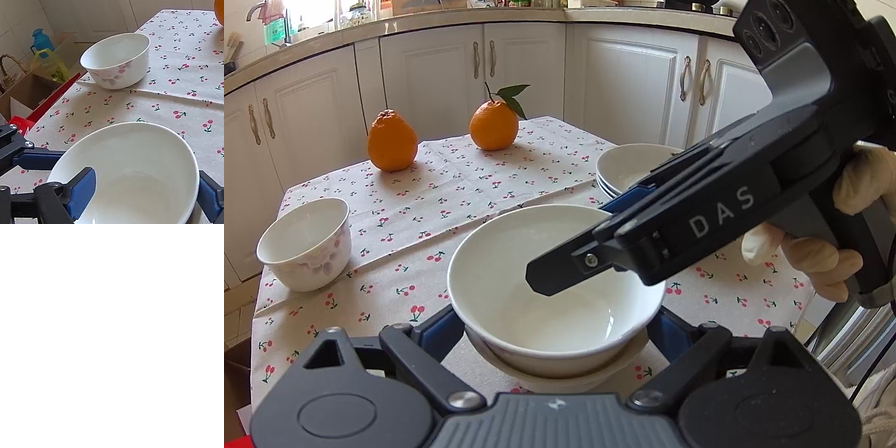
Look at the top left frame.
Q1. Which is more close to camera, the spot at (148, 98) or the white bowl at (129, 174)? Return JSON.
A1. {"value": "white bowl at (129, 174)"}

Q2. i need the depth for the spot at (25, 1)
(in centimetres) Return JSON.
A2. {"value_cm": 166.3}

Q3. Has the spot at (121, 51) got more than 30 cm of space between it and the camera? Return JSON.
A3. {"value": true}

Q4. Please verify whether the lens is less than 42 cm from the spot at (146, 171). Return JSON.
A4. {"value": true}

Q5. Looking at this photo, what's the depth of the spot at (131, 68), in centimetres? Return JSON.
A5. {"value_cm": 32.8}

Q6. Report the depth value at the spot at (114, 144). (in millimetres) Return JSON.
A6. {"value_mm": 183}

